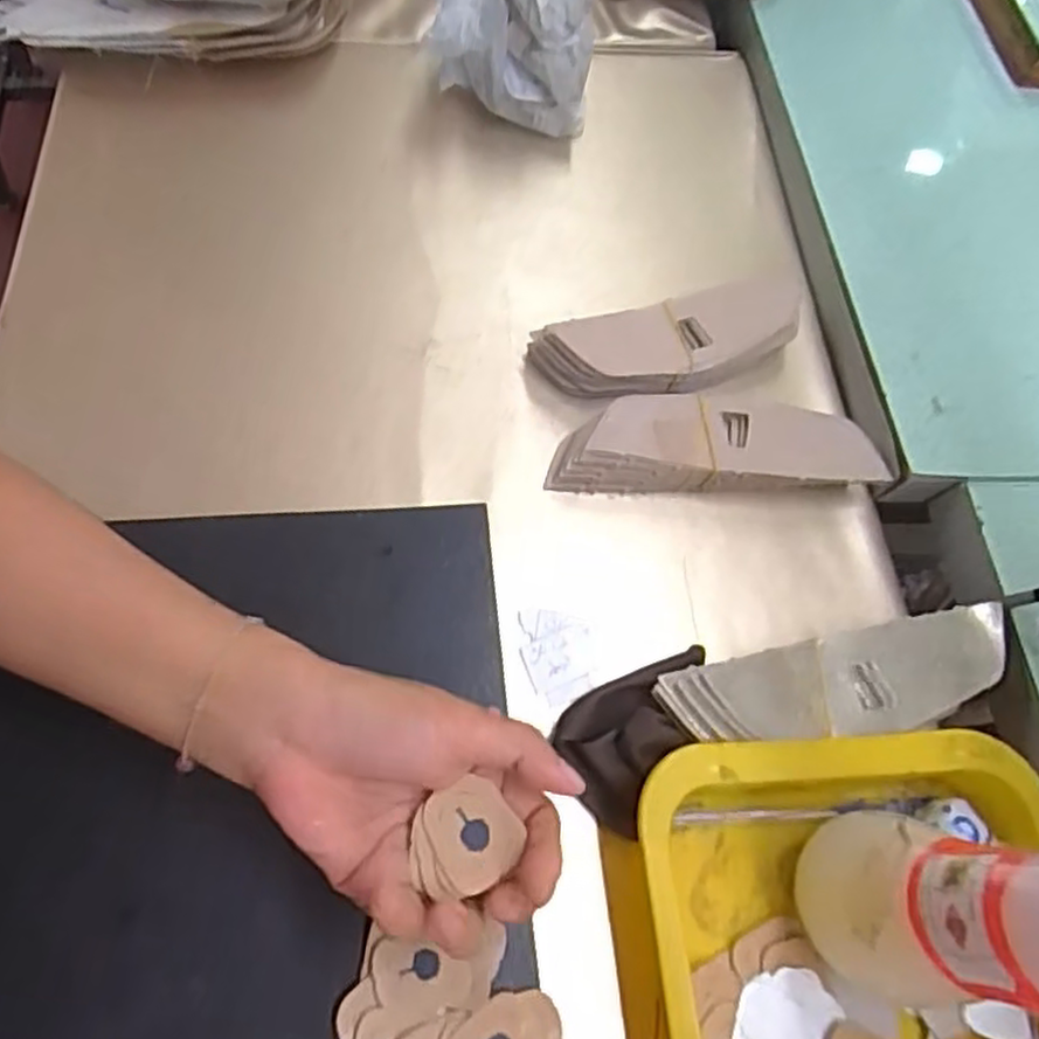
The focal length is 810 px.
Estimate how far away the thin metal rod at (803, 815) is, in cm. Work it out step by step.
Endpoints: (674, 818), (932, 805)
Physical span ~ 12.8 cm
Apparent span = sqrt((932 - 674)**2 + (818 - 805)**2) = 258 px
Depth = focal length * physical span / apparent span = 810 * 12.8 / 258 = 40.2 cm
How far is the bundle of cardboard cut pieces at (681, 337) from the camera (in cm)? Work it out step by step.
Endpoints: (528, 362), (803, 300)
Physical span ~ 17.4 cm
Apparent span = sqrt((803 - 528)**2 + (362 - 300)**2) = 282 px
Depth = focal length * physical span / apparent span = 810 * 17.4 / 282 = 50.0 cm
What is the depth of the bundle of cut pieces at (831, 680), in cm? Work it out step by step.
Endpoints: (653, 695), (1006, 632)
Physical span ~ 18.3 cm
Apparent span = sqrt((1006 - 653)**2 + (695 - 632)**2) = 359 px
Depth = focal length * physical span / apparent span = 810 * 18.3 / 359 = 41.3 cm
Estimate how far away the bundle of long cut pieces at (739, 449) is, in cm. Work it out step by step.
Endpoints: (548, 469), (890, 471)
Physical span ~ 20.0 cm
Apparent span = sqrt((890 - 548)**2 + (471 - 469)**2) = 342 px
Depth = focal length * physical span / apparent span = 810 * 20.0 / 342 = 47.4 cm
